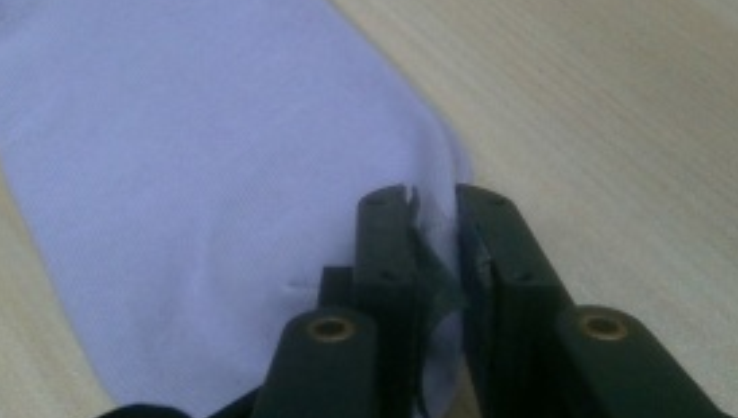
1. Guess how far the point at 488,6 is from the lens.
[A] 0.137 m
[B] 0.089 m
[A]
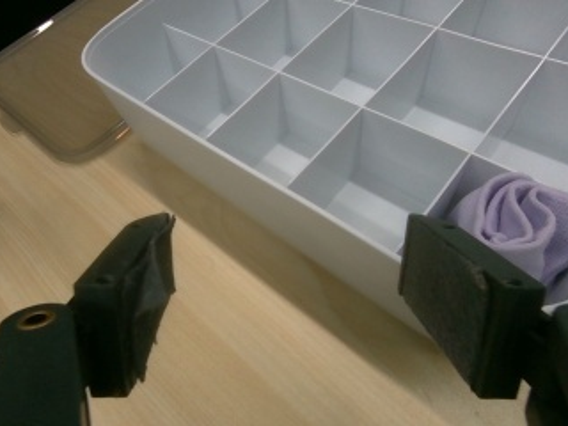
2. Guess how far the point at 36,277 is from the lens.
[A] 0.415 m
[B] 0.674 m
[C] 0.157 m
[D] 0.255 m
[D]
